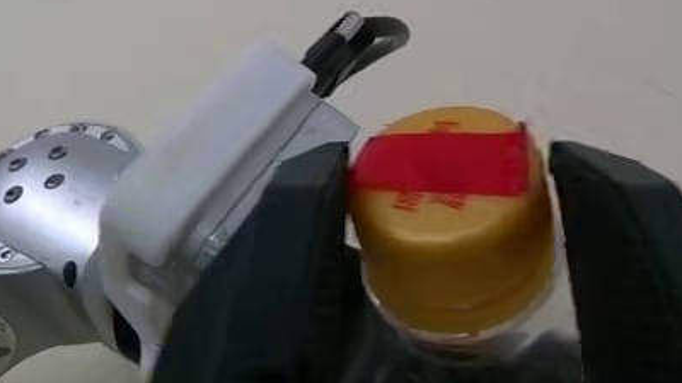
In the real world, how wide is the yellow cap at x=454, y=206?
0.026 metres
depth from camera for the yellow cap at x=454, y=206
0.088 metres
